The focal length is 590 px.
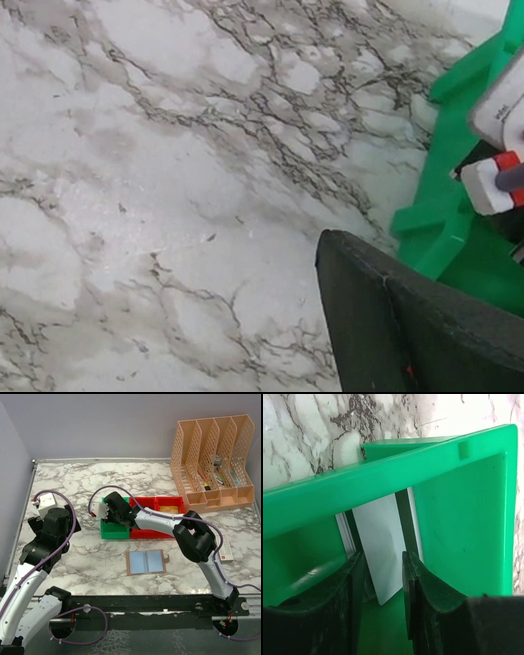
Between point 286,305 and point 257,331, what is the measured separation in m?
0.023

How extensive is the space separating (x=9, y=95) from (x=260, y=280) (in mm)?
188

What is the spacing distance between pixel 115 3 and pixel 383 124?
0.186 meters

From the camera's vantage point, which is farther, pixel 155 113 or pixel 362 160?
pixel 362 160

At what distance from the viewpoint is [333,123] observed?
38.0cm

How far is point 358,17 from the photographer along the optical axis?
39.5 cm

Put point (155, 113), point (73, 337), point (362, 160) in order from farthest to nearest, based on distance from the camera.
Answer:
point (362, 160) > point (155, 113) > point (73, 337)

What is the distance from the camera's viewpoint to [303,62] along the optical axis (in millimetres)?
382

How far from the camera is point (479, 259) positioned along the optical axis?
0.383m

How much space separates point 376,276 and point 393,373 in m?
0.018

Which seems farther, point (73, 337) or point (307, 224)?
point (307, 224)

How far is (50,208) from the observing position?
1.100 ft

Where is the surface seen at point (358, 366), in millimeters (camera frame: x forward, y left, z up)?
(125, -19, -34)

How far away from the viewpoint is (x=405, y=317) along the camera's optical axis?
10.2 centimetres

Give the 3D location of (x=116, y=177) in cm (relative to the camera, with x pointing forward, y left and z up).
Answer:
(34.6, 8.7, 1.1)

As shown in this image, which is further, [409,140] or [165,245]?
[409,140]

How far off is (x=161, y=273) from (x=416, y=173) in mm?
170

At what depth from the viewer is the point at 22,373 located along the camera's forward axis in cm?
31.9

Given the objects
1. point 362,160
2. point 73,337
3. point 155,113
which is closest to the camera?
point 73,337

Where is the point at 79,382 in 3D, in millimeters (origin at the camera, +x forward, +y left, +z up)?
(324, 102, -105)

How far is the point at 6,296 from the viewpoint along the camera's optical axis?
32.3 cm

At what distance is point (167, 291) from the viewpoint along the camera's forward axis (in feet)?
1.123

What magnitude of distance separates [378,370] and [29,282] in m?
0.262
